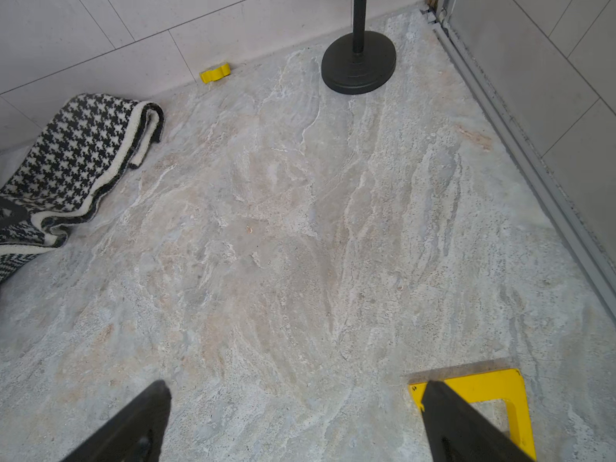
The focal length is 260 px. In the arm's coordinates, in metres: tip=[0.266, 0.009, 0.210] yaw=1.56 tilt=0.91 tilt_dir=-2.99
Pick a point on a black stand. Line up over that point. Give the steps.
Black stand: pixel (357, 68)
Where the gripper would land: (337, 376)
Offset right in the picture ≈ 0.057 m
Offset up in the picture ≈ 0.406 m
Picture right, in the arm's axes = (cos(yaw), sin(yaw)) = (cos(1.56), sin(1.56)) = (0.011, 1.000)
Picture up, in the arm's axes = (-sin(yaw), cos(yaw)) = (-1.000, 0.011)
Move = offset right * picture right + offset up * picture up = 0.057 * (0.011, 1.000) + 0.406 * (-1.000, 0.011) = (-0.405, 0.061) m
Target = tip + move = (0.266, 0.009) + (-0.405, 0.061) = (-0.139, 0.070) m
Length of the move = sqrt((-0.405)^2 + 0.061^2) = 0.410 m
Lined up before the move (within 0.02 m)? 0.410 >= 0.02, so no
